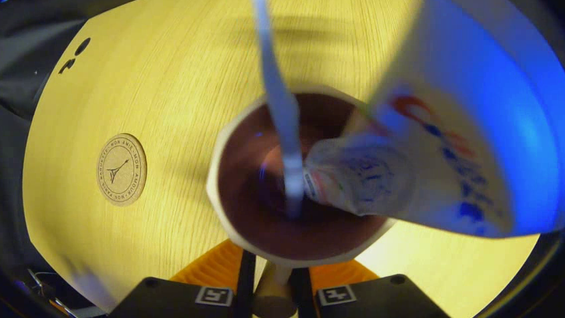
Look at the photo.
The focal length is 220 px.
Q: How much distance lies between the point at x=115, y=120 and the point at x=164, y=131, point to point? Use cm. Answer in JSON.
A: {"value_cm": 8.8}
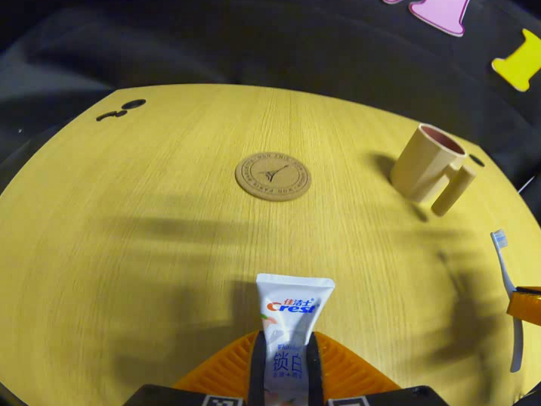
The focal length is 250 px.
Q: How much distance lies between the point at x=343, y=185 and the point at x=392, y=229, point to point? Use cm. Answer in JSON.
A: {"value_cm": 8.9}
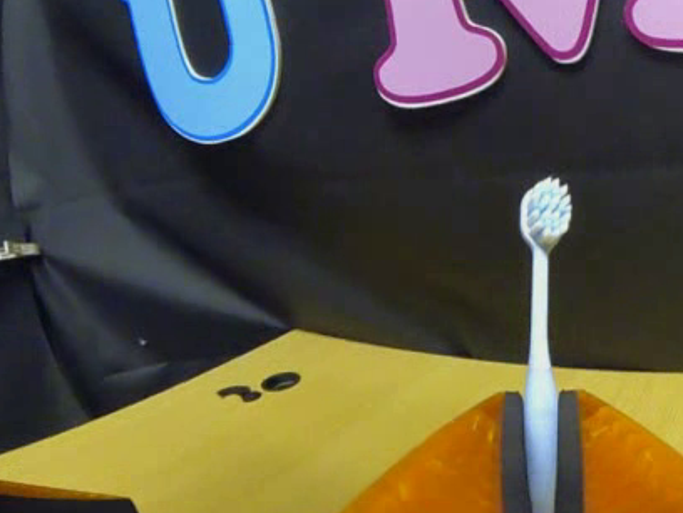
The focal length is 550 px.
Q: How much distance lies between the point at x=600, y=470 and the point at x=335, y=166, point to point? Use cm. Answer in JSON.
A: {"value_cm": 45.4}
